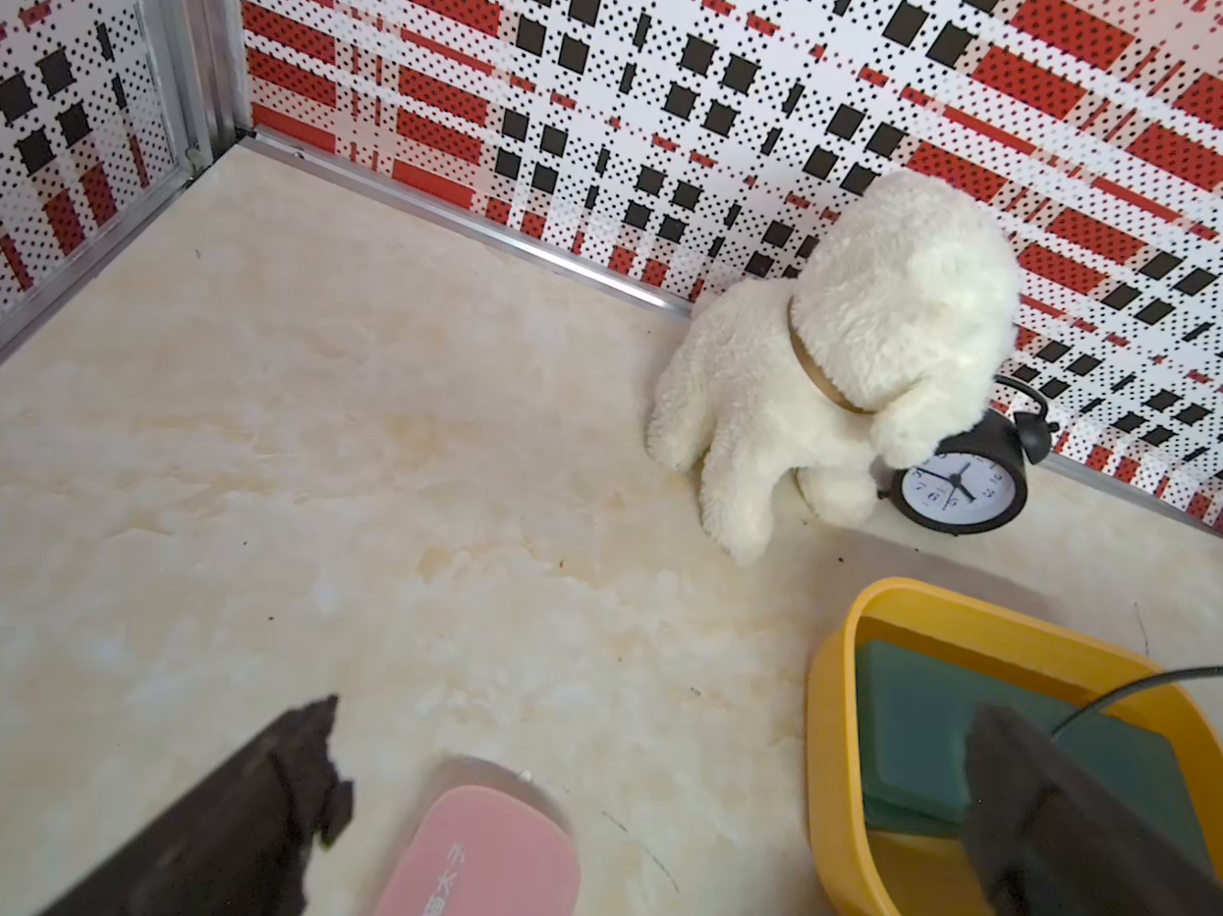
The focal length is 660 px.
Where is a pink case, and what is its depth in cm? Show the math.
Position in the image: (479, 895)
Endpoints: (394, 874), (579, 874)
Size in the image = 579 - 394 = 185 px
Physical size ≈ 7.7 cm
Depth = focal length * physical size / size in the image = 660 * 7.7 / 185 = 27.5 cm
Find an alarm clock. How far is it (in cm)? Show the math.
Position in the image: (964, 490)
Endpoints: (924, 526), (1048, 405)
Size in the image = sqrt((1048 - 924)^2 + (526 - 405)^2) = 173 px
Physical size ≈ 11.4 cm
Depth = focal length * physical size / size in the image = 660 * 11.4 / 173 = 43.5 cm
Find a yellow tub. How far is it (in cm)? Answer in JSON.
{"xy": [971, 629], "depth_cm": 38.7}
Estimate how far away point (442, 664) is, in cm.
33.2
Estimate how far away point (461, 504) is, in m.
0.383
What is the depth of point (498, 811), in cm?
29.4
